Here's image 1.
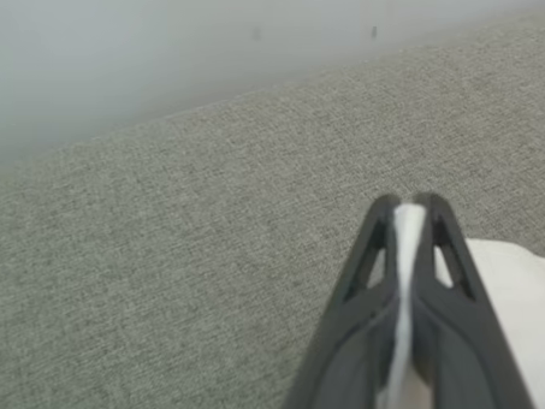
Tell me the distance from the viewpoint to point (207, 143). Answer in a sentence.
From where the picture was taken, point (207, 143) is about 0.233 m away.

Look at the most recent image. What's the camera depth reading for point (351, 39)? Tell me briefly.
From the lens, point (351, 39) is about 0.424 m away.

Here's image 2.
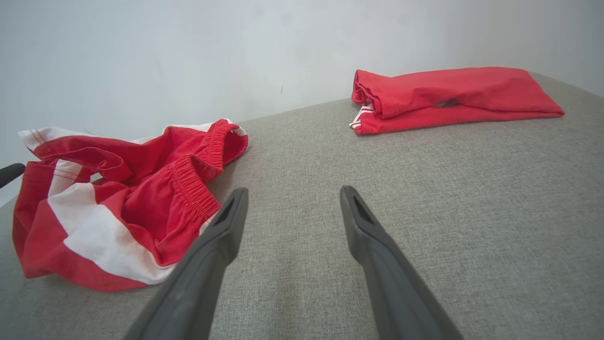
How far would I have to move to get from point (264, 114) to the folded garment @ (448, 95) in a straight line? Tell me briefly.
From point (264, 114) to the folded garment @ (448, 95) it is 0.429 m.

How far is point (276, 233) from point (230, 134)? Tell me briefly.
The 3D distance between point (276, 233) and point (230, 134) comes to 0.150 m.

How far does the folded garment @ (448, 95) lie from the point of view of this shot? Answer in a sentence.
The range from the camera to the folded garment @ (448, 95) is 0.240 m.

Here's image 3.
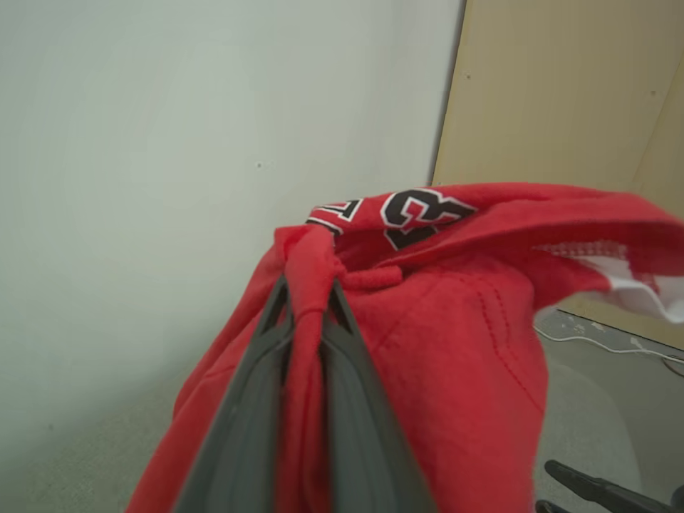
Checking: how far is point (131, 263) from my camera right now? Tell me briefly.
Point (131, 263) has a depth from the camera of 0.460 m.

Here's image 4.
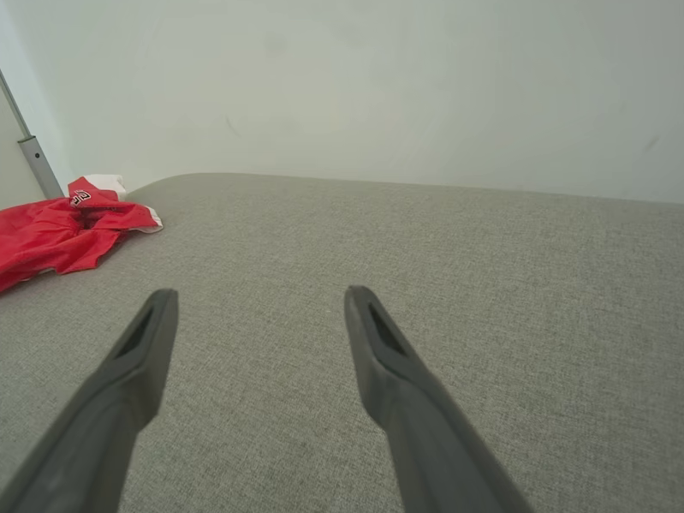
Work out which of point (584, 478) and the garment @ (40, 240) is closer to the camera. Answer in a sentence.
Measured from the camera, the closer of point (584, 478) and the garment @ (40, 240) is point (584, 478).

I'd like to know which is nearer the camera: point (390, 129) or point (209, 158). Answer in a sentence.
In this photo, of point (390, 129) and point (209, 158), the one closer to the camera is point (390, 129).

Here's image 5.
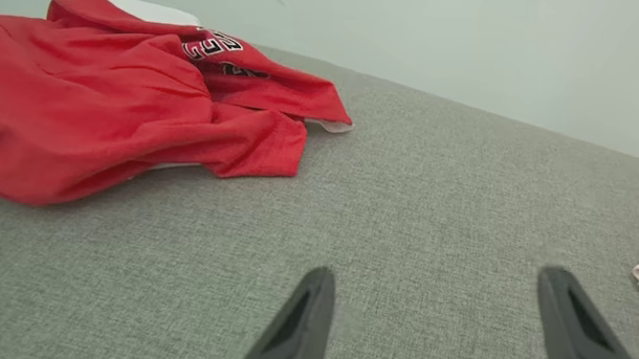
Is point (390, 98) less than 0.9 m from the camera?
yep

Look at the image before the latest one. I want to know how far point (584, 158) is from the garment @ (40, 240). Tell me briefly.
From point (584, 158) to the garment @ (40, 240) it is 0.576 m.

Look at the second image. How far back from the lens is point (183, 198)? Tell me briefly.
Measured from the camera, point (183, 198) is 0.185 m away.

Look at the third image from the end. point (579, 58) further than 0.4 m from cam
yep

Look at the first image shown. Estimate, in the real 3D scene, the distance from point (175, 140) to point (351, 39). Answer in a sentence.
A string stretched from point (175, 140) to point (351, 39) would measure 0.230 m.

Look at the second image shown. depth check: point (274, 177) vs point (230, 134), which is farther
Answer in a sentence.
Between point (230, 134) and point (274, 177), the one that lies farther from the camera is point (230, 134).

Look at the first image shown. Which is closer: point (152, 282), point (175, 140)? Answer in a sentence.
Of point (152, 282) and point (175, 140), the one in front from the camera's view is point (152, 282).

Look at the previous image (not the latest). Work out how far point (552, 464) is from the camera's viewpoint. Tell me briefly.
Point (552, 464) sits 0.174 m from the camera.

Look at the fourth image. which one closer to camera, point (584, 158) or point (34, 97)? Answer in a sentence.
Looking at point (584, 158) and point (34, 97), what sits nearer the lens is point (584, 158).

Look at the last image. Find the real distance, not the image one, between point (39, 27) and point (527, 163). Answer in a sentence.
A string stretched from point (39, 27) to point (527, 163) would measure 0.314 m.

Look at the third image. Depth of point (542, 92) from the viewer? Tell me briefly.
Looking through the camera, point (542, 92) is about 0.903 m away.

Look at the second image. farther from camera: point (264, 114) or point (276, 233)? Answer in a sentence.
Comparing point (276, 233) and point (264, 114), the more distant object is point (264, 114).

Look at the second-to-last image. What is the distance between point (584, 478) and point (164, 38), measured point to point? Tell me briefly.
Going straight from point (584, 478) to point (164, 38) covers 0.781 m.

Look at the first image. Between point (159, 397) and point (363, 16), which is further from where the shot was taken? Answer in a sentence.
Of point (363, 16) and point (159, 397), the one with the larger depth is point (363, 16).

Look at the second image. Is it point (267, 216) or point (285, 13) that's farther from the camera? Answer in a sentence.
From the camera's viewpoint, the farther of point (267, 216) and point (285, 13) is point (285, 13).

